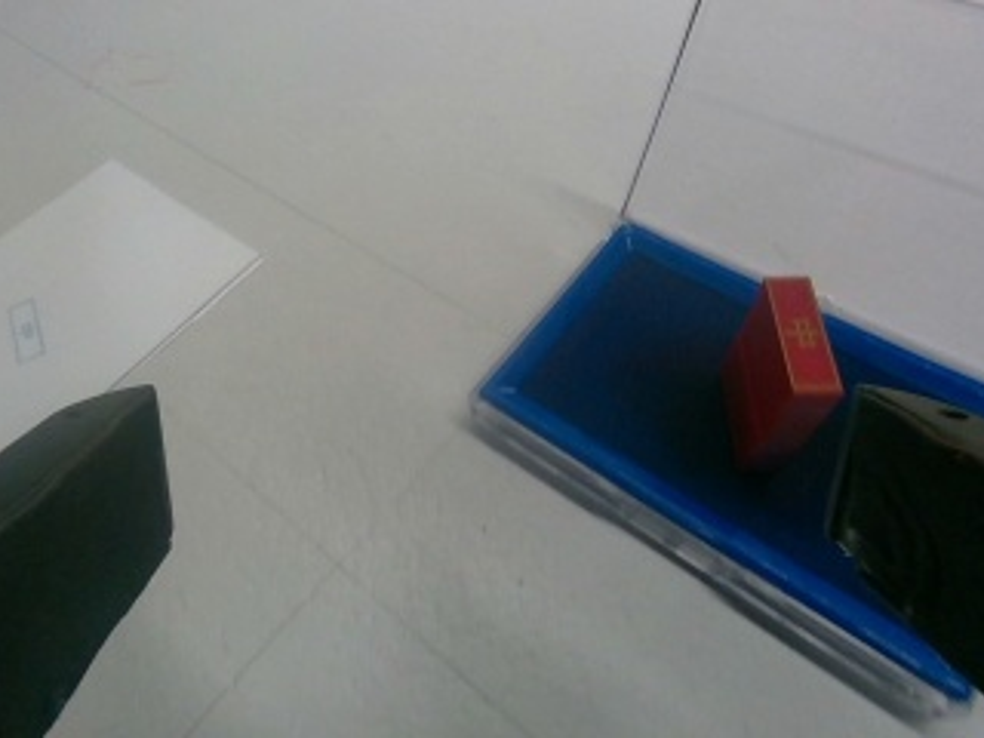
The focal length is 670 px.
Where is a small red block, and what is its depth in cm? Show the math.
Position in the image: (782, 382)
Edges: (767, 282), (793, 452)
Apparent size = sqrt((793 - 767)**2 + (452 - 282)**2) = 172 px
Real size ~ 4.2 cm
Distance = focal length * real size / apparent size = 670 * 4.2 / 172 = 16.4 cm
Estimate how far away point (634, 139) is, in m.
0.271
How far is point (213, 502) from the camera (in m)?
0.205
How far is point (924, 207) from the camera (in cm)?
23.7
